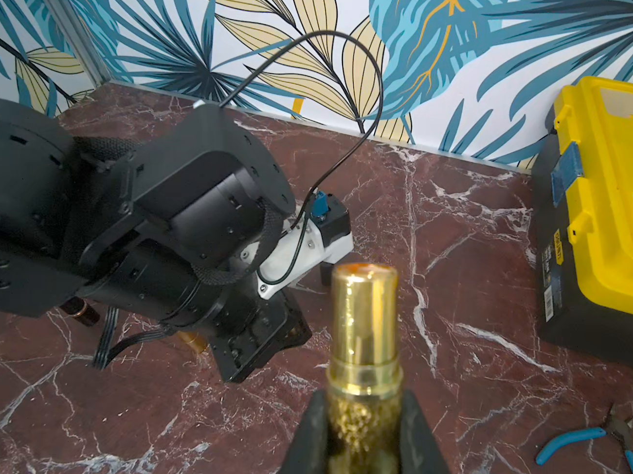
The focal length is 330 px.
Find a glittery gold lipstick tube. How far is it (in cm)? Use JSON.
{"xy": [366, 375], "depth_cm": 7.5}
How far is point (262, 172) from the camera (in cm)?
18.5
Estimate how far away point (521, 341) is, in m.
0.429
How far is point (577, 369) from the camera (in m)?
0.410
